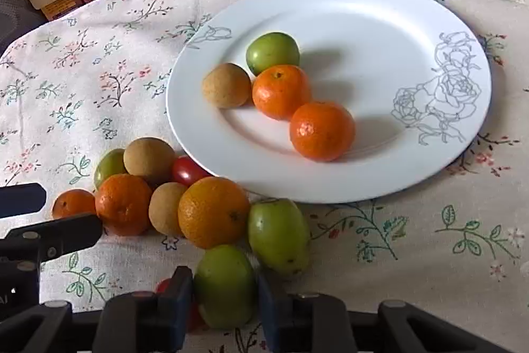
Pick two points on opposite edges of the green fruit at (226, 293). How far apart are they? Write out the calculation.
Real span ~ 3.0 cm
Edge pixels: (219, 246), (232, 329)
Span in pixels = sqrt((232 - 219)**2 + (329 - 246)**2) = 84 px
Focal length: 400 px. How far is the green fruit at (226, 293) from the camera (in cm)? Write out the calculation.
Depth = focal length * real span / span in pixels = 400 * 3.0 / 84 = 14.3 cm
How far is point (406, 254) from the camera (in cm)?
16.3
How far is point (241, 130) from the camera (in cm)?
22.4
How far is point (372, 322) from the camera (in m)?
0.088
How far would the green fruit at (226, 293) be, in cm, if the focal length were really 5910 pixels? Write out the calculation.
Depth = focal length * real span / span in pixels = 5910 * 3.0 / 84 = 211.1 cm
